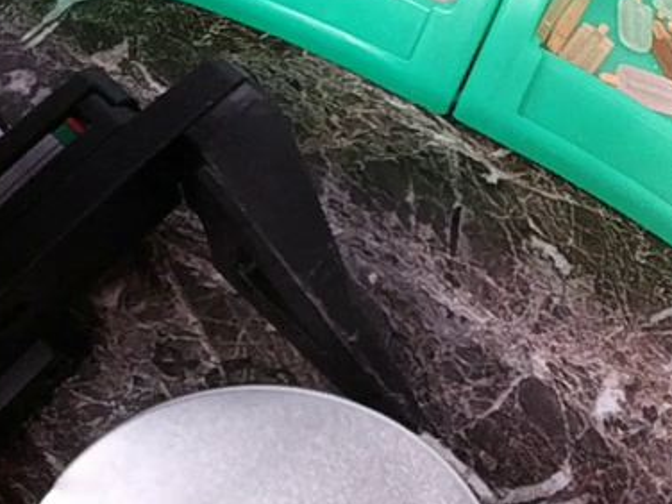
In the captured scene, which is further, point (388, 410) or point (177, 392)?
point (177, 392)

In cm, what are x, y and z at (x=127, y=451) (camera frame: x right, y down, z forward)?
(-3.2, 3.1, 8.9)

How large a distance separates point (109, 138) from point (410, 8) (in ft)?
0.307

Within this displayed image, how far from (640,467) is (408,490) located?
4.34 inches

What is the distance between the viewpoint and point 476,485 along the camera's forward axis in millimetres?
156

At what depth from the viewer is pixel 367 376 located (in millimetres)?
121

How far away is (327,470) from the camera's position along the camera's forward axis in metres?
0.090

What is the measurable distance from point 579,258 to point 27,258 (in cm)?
15.7

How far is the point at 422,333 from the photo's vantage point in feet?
0.562

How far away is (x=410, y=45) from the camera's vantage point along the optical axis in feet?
0.533

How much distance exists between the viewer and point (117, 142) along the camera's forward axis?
0.108m

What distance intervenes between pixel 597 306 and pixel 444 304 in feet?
0.165

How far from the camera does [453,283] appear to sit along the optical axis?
0.178 meters

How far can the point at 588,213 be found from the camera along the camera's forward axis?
19.1cm

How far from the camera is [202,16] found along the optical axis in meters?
0.212

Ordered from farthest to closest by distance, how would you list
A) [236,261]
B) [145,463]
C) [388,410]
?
[236,261] → [388,410] → [145,463]

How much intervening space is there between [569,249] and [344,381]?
9.3 cm

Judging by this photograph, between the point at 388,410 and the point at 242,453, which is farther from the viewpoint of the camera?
the point at 388,410

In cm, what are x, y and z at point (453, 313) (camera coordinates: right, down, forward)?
(3.4, 1.7, 17.4)

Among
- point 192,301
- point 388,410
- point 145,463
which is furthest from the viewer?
point 192,301

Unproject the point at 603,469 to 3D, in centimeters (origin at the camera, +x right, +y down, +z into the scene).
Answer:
(7.9, 6.1, 15.9)
